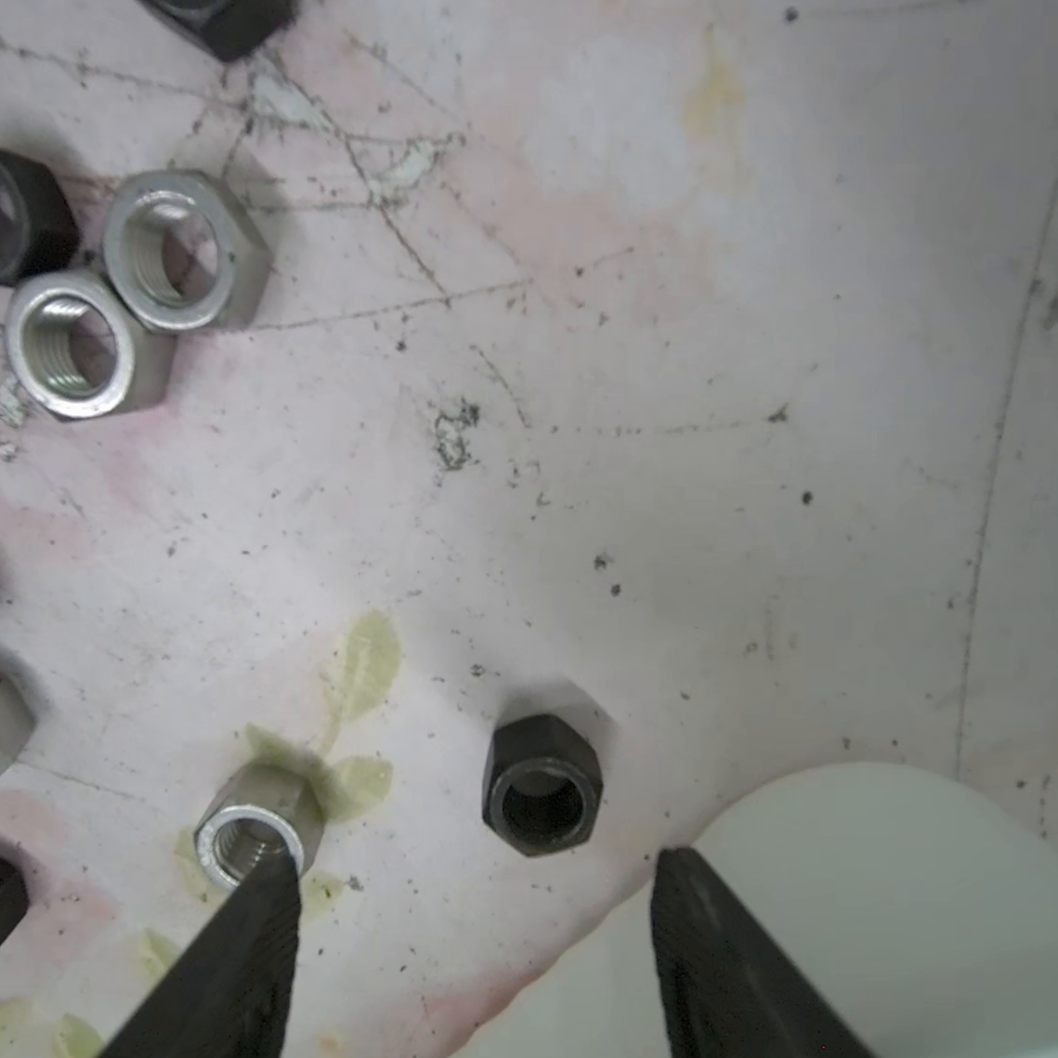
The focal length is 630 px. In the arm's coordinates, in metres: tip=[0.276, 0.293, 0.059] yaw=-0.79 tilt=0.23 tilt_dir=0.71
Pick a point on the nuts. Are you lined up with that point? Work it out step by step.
Nuts: at (187, 252)
Where the gripper would land: (470, 730)
Offset right in the picture ~ -0.053 m
Offset up in the picture ~ 0.092 m
Picture right, in the arm's axes = (cos(yaw), sin(yaw)) = (cos(-0.79), sin(-0.79)) = (0.704, -0.710)
Picture up, in the arm's axes = (-sin(yaw), cos(yaw)) = (0.710, 0.704)
Move = offset right * picture right + offset up * picture up = -0.053 * (0.704, -0.710) + 0.092 * (0.710, 0.704) = (0.028, 0.102) m
Target = tip + move = (0.276, 0.293) + (0.028, 0.102) = (0.304, 0.395) m
Length of the move = sqrt(0.028**2 + 0.102**2) = 0.106 m
Lined up (within 0.02 m)? 0.106 >= 0.02, so no
